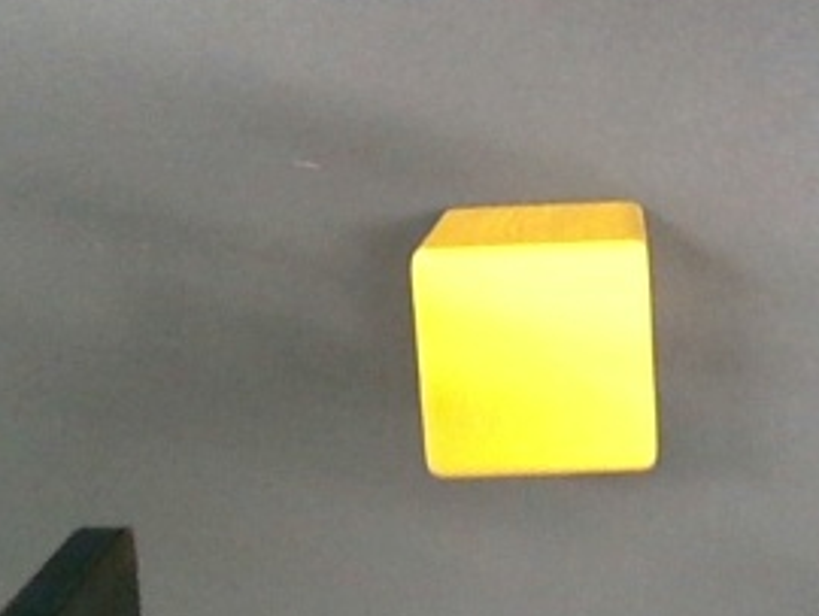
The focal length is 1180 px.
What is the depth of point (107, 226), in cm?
30.2
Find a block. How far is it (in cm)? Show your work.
Location: (535, 341)
Opposite edges: (416, 346), (652, 335)
Size in the image = √((652 − 416)² + (346 − 335)²) = 236 px
Physical size ≈ 4.9 cm
Distance = focal length × physical size / size in the image = 1180 × 4.9 / 236 = 24.5 cm
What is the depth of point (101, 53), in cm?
29.7
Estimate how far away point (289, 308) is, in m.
0.302
